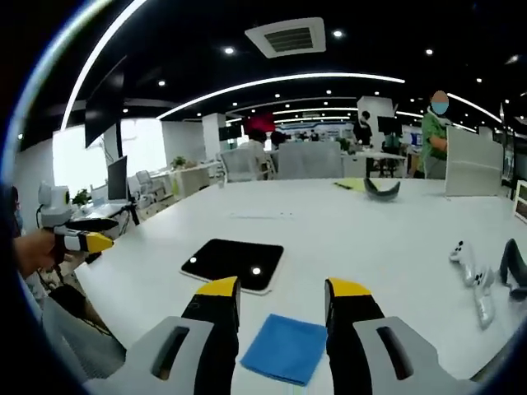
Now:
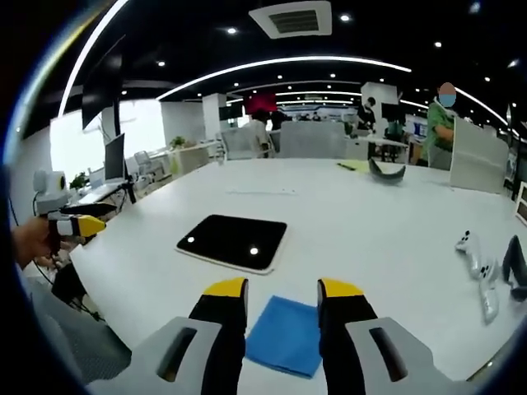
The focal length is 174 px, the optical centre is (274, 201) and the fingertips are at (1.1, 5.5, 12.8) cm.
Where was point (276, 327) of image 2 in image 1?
[274, 342]
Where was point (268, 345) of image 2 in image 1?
[267, 357]
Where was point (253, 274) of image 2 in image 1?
[251, 294]
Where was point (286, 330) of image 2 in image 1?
[283, 344]
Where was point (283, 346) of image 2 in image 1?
[280, 358]
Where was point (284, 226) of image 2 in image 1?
[281, 249]
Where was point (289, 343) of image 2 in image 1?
[286, 356]
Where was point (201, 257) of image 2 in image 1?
[204, 280]
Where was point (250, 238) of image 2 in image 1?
[249, 261]
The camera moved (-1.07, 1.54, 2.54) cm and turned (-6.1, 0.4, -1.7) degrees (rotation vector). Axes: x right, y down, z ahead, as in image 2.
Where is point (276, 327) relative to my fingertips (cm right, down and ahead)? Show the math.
In image 1: (274, 342)
Lens distortion: too large to triangulate
Estimated depth: about 18.4 cm
Right of the camera: about 0.3 cm
Down from the camera: about 16.4 cm
From the fingertips = (right, down, depth) - fingertips = (0.3, 16.4, 18.4) - (1.1, 5.5, 12.8) = (-0.8, 10.9, 5.6) cm
Would the fingertips close on that exact spot? no
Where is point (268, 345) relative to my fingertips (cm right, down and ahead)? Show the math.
In image 1: (267, 357)
Lens distortion: too large to triangulate
Estimated depth: about 16.0 cm
Right of the camera: about -0.6 cm
Down from the camera: about 17.7 cm
From the fingertips = (right, down, depth) - fingertips = (-0.6, 17.7, 16.0) - (1.1, 5.5, 12.8) = (-1.7, 12.2, 3.2) cm
Would the fingertips close on that exact spot? no
